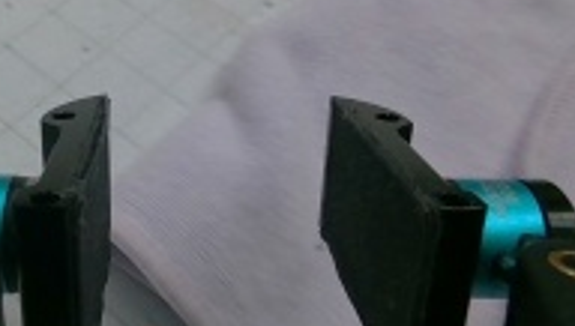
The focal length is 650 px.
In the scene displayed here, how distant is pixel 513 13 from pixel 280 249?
0.130m

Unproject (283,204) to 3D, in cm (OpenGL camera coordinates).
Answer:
(-0.2, -1.1, -17.1)

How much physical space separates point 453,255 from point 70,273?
0.142 feet

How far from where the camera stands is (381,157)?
8.9cm

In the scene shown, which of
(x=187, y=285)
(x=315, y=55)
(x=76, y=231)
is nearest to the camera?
(x=76, y=231)

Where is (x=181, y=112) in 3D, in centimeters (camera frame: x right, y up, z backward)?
(-3.1, 1.5, -18.6)

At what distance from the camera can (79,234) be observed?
0.073 m

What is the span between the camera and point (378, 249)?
0.295ft

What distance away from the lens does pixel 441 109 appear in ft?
0.681

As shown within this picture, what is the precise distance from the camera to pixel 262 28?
0.209 m

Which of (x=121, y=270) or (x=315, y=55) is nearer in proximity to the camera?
(x=121, y=270)

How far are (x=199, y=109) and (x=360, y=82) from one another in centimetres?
5.2

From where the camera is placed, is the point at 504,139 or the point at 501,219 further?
the point at 504,139

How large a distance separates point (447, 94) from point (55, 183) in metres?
0.158

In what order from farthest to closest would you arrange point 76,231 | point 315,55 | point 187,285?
point 315,55
point 187,285
point 76,231

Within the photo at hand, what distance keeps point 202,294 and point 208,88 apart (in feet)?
0.218

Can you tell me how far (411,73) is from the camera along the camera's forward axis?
0.697 ft

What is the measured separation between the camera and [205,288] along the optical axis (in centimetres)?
15.4

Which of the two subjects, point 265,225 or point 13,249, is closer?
point 13,249

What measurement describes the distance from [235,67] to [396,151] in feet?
0.374

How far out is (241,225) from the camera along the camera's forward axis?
16.5 centimetres

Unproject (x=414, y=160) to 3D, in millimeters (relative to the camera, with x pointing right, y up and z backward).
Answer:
(16, 1, -89)

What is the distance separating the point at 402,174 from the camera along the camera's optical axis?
84 millimetres
